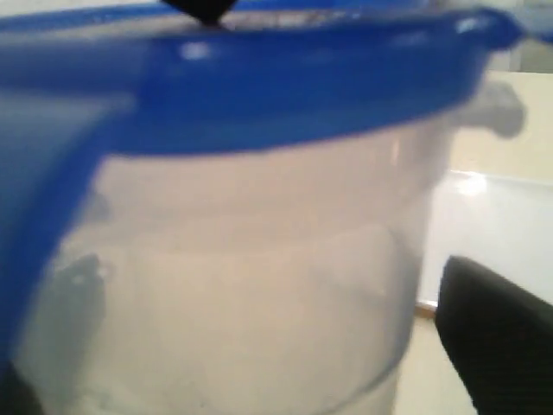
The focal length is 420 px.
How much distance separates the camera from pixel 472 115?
1.962 feet

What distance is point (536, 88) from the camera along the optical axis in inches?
27.35

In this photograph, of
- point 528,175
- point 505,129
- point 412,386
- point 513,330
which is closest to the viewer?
point 513,330

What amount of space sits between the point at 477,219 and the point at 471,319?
0.928 ft

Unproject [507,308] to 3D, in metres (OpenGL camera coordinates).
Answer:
(0.047, -0.025, -0.088)

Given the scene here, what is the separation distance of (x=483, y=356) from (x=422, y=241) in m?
0.25

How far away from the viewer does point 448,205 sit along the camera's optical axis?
1.231 ft

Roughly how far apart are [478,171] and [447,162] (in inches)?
1.38

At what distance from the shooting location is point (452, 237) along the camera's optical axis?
0.33m

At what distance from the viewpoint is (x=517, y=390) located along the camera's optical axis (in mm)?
79

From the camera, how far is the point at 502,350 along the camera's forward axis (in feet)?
0.28

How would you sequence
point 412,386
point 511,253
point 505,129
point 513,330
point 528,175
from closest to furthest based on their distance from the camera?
point 513,330 < point 412,386 < point 511,253 < point 528,175 < point 505,129

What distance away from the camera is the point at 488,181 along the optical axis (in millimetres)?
410

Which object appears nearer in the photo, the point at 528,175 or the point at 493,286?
the point at 493,286

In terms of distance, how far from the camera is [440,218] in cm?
35.7

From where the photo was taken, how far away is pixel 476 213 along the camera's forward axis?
1.180 feet

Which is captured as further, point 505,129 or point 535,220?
point 505,129

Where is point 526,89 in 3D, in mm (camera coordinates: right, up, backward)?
(407, 160, -698)

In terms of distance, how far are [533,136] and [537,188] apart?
0.517ft

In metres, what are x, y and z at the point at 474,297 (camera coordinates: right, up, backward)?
(0.044, -0.024, -0.094)

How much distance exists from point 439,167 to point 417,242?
149 millimetres

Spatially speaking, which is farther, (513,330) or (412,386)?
(412,386)

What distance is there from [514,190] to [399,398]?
0.26m
